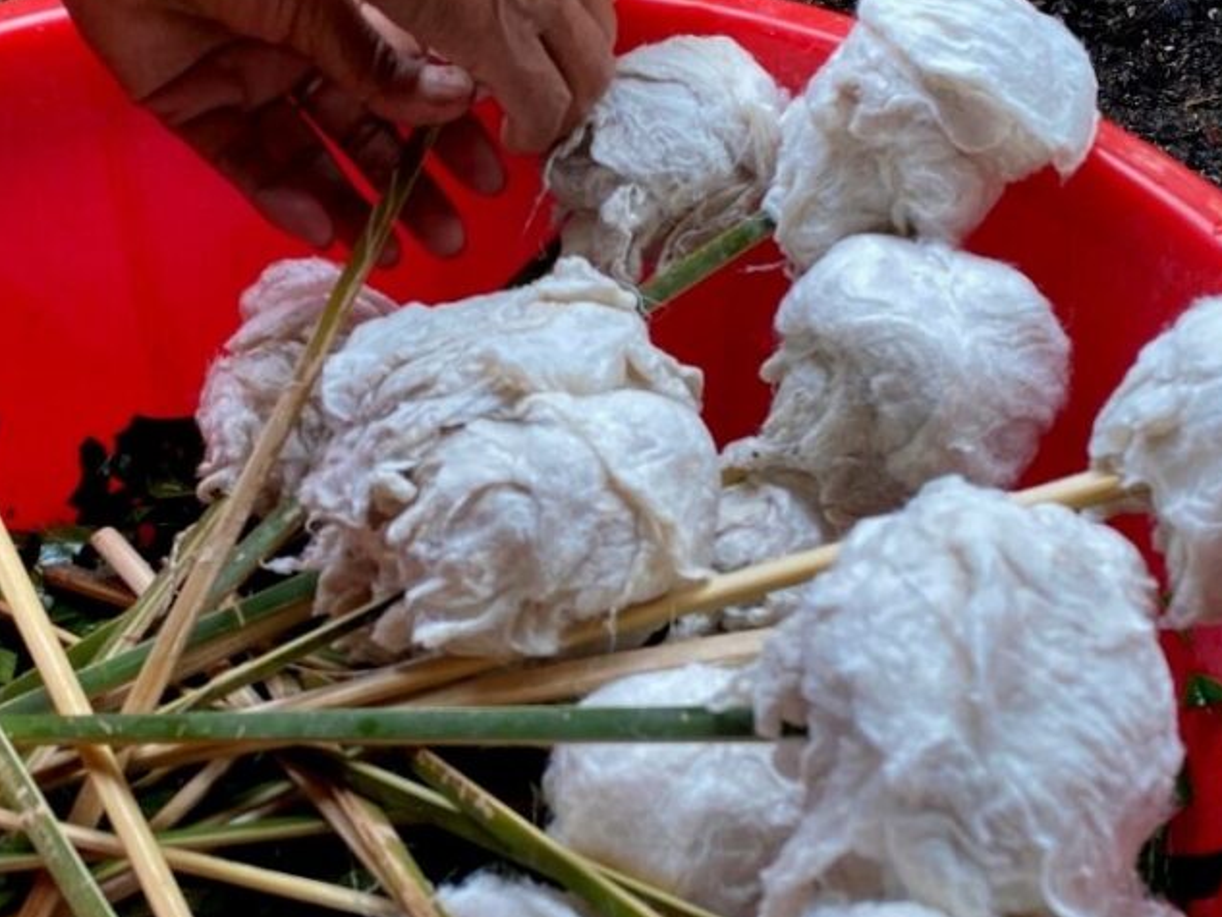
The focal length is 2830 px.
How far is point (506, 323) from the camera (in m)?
0.728
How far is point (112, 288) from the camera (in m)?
0.898
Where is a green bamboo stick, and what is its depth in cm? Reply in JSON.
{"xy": [284, 728], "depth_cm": 70.2}
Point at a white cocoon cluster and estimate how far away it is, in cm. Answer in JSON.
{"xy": [975, 719], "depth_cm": 59.8}
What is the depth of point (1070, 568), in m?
0.614
